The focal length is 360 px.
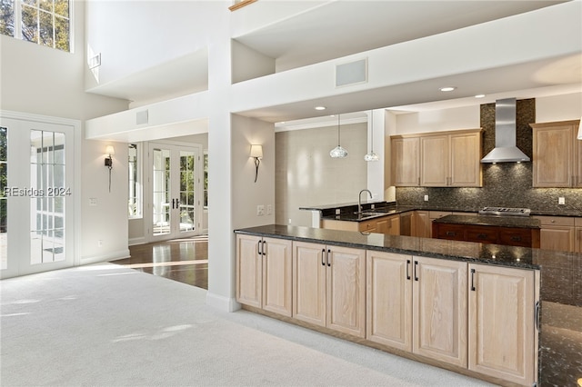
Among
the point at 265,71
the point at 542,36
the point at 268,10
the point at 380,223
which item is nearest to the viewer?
the point at 542,36

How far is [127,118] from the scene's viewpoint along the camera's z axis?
214 inches

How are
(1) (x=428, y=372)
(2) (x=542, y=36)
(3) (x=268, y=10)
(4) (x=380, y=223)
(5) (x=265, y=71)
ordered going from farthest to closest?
1. (4) (x=380, y=223)
2. (5) (x=265, y=71)
3. (3) (x=268, y=10)
4. (1) (x=428, y=372)
5. (2) (x=542, y=36)

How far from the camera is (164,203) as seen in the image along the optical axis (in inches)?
350

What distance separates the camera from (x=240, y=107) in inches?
152

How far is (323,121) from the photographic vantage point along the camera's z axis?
27.9 feet

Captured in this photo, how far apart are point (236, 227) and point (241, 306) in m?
0.90

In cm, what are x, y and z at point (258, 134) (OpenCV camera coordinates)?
(-39, -71, 434)

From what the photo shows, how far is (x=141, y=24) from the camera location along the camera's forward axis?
5078 mm

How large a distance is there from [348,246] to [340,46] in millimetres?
2482

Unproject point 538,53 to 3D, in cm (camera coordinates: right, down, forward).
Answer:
(156, -88, 227)

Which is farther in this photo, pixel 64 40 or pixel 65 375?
pixel 64 40

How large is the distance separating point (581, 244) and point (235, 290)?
523cm

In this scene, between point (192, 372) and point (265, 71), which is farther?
point (265, 71)

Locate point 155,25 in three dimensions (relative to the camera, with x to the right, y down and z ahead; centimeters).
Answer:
(-181, -224, 482)

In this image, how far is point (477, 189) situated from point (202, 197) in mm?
6626

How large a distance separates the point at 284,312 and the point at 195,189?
6.63m

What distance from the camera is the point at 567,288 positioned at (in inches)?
62.2

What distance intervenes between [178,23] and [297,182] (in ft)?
17.3

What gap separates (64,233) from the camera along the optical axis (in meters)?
6.06

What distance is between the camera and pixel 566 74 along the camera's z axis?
99.3 inches

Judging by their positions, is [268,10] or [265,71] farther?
[265,71]

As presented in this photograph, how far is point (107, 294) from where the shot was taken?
4590mm
